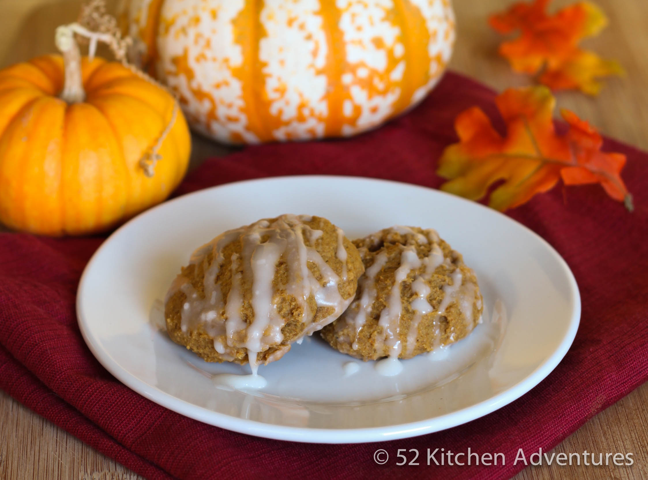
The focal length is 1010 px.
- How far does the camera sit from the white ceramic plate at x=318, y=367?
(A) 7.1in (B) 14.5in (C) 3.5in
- (B) 14.5in
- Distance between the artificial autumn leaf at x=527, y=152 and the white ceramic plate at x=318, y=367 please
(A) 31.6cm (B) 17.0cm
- (B) 17.0cm
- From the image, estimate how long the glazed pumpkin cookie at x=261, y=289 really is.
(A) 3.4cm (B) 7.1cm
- (B) 7.1cm
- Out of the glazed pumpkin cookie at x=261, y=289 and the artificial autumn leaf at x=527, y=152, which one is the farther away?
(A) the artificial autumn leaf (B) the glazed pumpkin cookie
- (A) the artificial autumn leaf
